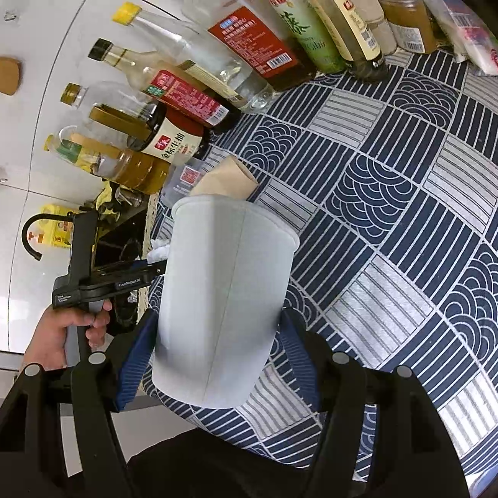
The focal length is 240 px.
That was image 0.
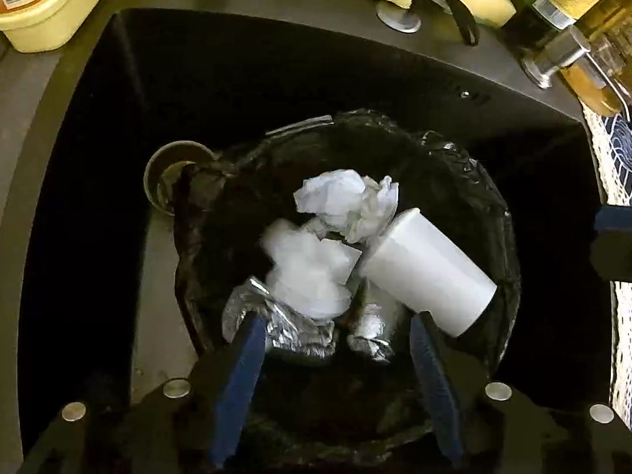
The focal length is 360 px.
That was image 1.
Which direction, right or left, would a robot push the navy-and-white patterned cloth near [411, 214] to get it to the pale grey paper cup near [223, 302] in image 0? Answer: left
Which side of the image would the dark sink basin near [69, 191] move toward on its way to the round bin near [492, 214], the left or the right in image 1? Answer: right
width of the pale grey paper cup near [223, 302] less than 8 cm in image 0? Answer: Yes
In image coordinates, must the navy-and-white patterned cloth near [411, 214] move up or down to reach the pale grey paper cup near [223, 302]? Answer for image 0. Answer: down
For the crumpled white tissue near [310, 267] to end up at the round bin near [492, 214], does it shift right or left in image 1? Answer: right
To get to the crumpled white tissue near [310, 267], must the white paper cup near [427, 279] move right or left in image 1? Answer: left
